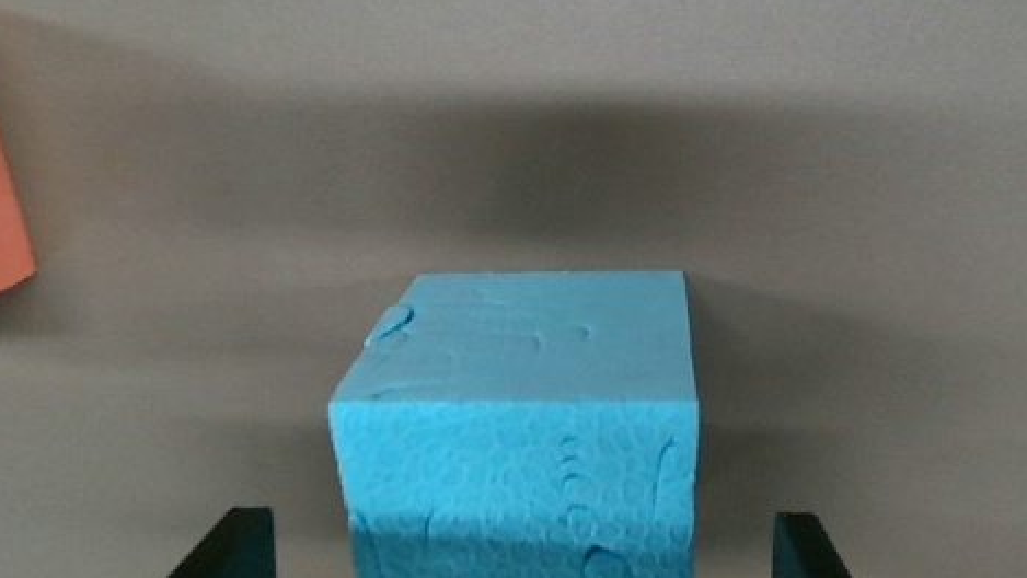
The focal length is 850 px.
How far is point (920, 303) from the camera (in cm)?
18.7
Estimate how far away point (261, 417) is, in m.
0.202
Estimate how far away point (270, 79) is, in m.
0.180
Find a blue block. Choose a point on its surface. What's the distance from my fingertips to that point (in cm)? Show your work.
Where the fingertips would meet: pixel (527, 531), depth ≈ 16.4 cm
Blue block: pixel (517, 414), depth ≈ 13.0 cm
Forward = object depth − fingertip depth = 13.0 − 16.4 = -3.4 cm
Right of the fingertips ≈ 0.1 cm
Down from the fingertips ≈ -3.1 cm
Distance = √(forward² + right² + down²) = √((-3.4)² + 0.1² + (-3.1)²) = 4.6 cm
